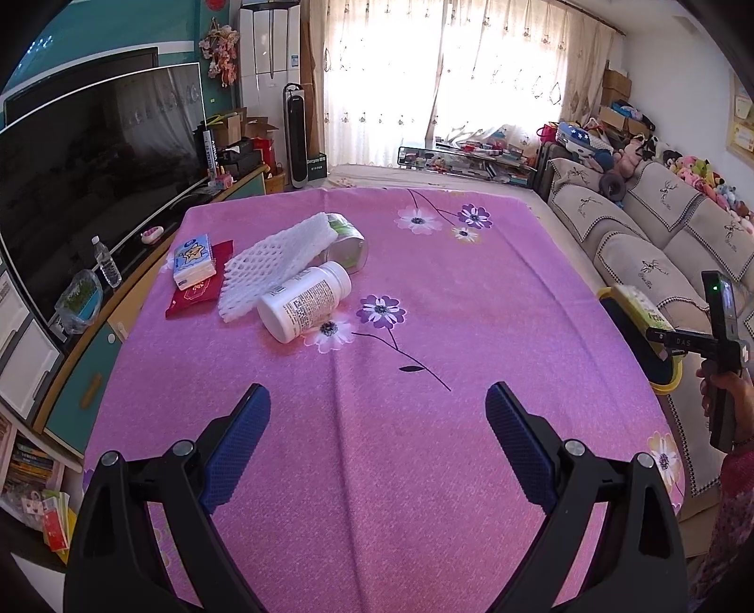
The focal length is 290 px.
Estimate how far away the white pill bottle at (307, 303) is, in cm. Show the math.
Actual size ~ 4.8 cm
Edge pixels: (292, 278), (320, 324)
Size in the image = sqrt((320 - 292)**2 + (324 - 278)**2) = 54 px
Distance = focal length * actual size / size in the image = 290 * 4.8 / 54 = 25.8 cm
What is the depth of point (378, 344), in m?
0.257
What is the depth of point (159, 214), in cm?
120.3
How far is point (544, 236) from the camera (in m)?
0.407
